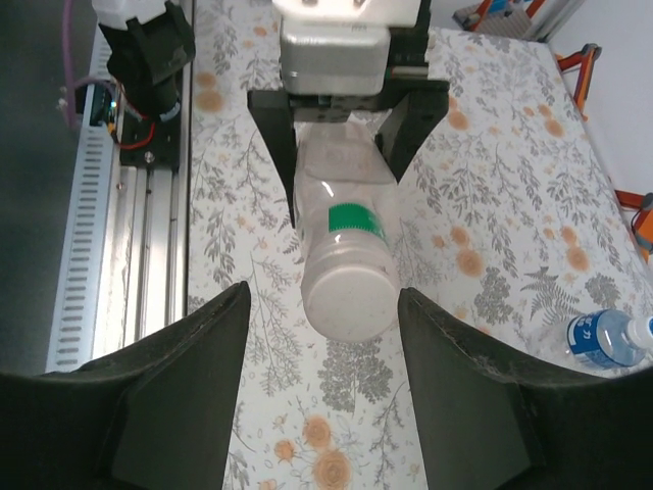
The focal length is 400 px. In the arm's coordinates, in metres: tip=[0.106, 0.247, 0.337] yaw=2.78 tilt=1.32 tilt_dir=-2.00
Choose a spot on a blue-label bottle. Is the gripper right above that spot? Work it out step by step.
Blue-label bottle: pixel (597, 339)
Going straight down, the gripper lands at: (319, 300)
Offset right in the picture ~ 0.360 m
Offset up in the picture ~ 0.048 m (measured in the arm's xy plane; from this camera angle, the point appears below the landing spot)
Picture right, in the arm's axes = (cos(yaw), sin(yaw)) = (cos(2.78), sin(2.78)) = (-0.935, 0.354)
Picture up, in the arm's axes = (-sin(yaw), cos(yaw)) = (-0.354, -0.935)
Move = offset right * picture right + offset up * picture up = 0.360 * (-0.935, 0.354) + 0.048 * (-0.354, -0.935) = (-0.354, 0.083) m
Goal = tip + move = (0.106, 0.247) + (-0.354, 0.083) = (-0.248, 0.330) m
Length of the move = sqrt((-0.354)**2 + 0.083**2) = 0.364 m
Lined up (within 0.02 m)? 0.364 >= 0.02, so no
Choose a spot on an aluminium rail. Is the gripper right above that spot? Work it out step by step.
Aluminium rail: pixel (134, 205)
Going straight down, the gripper lands at: (319, 300)
Offset right in the picture ~ -0.160 m
Offset up in the picture ~ 0.205 m
Picture right, in the arm's axes = (cos(yaw), sin(yaw)) = (cos(2.78), sin(2.78)) = (-0.935, 0.354)
Picture up, in the arm's axes = (-sin(yaw), cos(yaw)) = (-0.354, -0.935)
Move = offset right * picture right + offset up * picture up = -0.160 * (-0.935, 0.354) + 0.205 * (-0.354, -0.935) = (0.077, -0.248) m
Goal = tip + move = (0.106, 0.247) + (0.077, -0.248) = (0.183, -0.001) m
Length of the move = sqrt(0.077**2 + (-0.248)**2) = 0.260 m
Lined up (within 0.02 m)? 0.260 >= 0.02, so no
